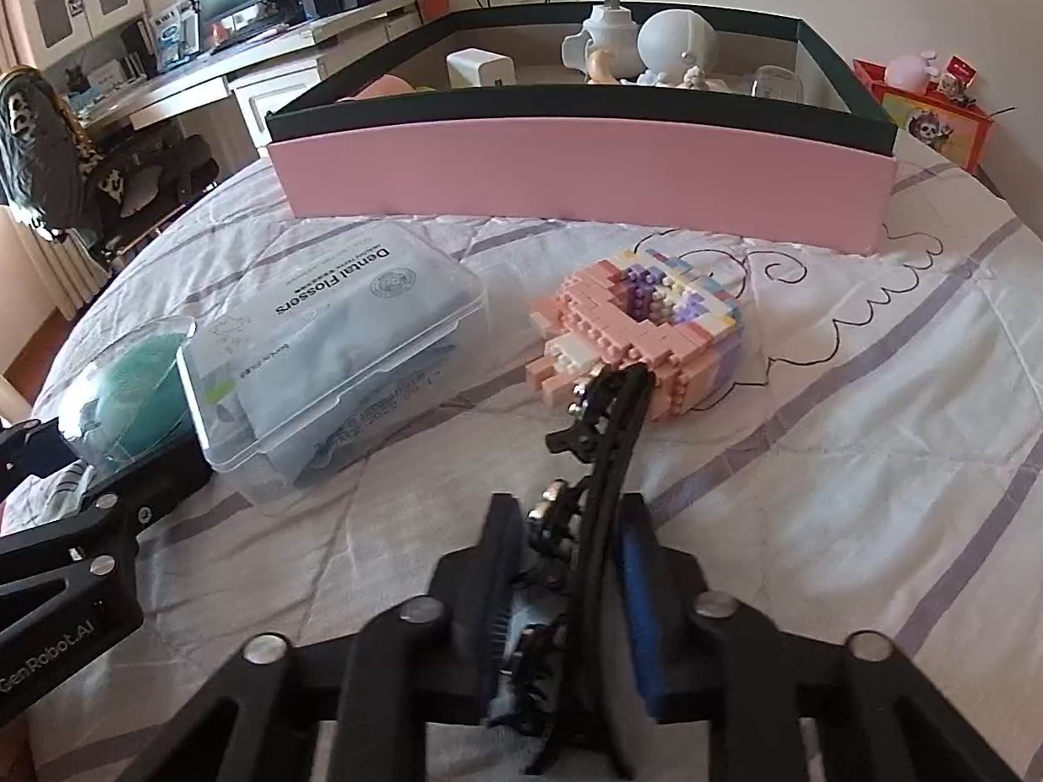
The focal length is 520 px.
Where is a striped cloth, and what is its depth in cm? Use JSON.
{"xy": [954, 487], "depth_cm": 11.3}
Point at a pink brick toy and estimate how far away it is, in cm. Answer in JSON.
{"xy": [649, 308], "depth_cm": 14.2}
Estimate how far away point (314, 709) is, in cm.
6.3
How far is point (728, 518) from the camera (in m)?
0.119
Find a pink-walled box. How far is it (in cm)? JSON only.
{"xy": [546, 143], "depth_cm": 18.7}
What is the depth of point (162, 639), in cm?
9.9
